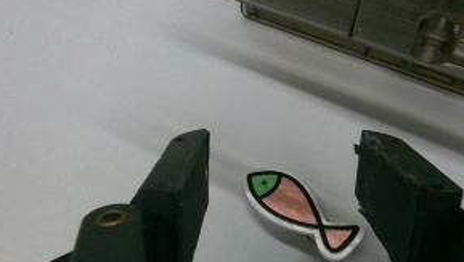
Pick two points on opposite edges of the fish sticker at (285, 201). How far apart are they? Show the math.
Actual size ≈ 5.4 cm
Edge pixels: (248, 173), (351, 250)
Apparent size = √((351 − 248)² + (250 − 173)²) = 129 px
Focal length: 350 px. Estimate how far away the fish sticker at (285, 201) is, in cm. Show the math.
Distance = focal length × actual size ÷ apparent size = 350 × 5.4 ÷ 129 = 14.7 cm
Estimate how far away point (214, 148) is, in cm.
17.2
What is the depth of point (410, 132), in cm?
17.6
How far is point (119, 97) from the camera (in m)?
0.19
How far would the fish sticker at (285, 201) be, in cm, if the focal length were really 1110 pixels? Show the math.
Distance = focal length × actual size ÷ apparent size = 1110 × 5.4 ÷ 129 = 46.5 cm
